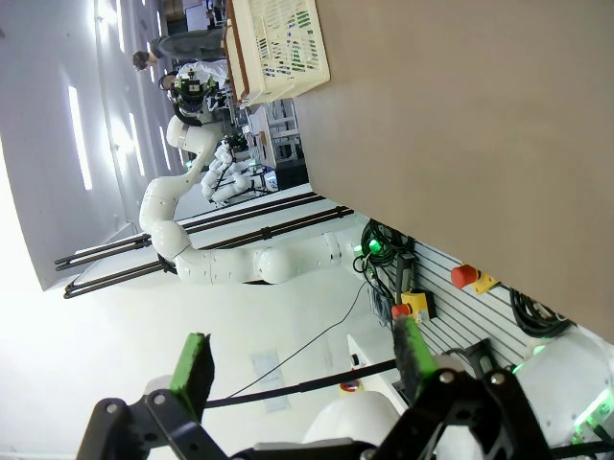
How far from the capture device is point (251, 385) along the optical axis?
2204mm

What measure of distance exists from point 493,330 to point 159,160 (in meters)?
5.349

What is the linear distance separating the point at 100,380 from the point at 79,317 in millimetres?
486

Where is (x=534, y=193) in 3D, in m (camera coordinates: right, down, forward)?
(0.237, -0.045, 0.303)

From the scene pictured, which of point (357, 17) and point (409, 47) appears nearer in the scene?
point (409, 47)

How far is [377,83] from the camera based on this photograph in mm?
563

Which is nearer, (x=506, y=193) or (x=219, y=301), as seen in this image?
(x=506, y=193)

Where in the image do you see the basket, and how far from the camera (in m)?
[278, 37], 0.706 m

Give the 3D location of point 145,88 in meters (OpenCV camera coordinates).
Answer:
(-2.545, -2.331, 4.686)

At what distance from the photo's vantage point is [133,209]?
384.5cm

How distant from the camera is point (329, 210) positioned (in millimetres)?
1810

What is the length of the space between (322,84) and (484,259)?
0.621 metres

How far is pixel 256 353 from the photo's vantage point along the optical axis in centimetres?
217.0

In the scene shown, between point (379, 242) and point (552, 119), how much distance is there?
30.25 inches

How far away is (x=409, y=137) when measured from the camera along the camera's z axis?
522 mm

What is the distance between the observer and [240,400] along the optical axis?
70.6cm

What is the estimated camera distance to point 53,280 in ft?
6.097

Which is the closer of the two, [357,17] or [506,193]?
[506,193]
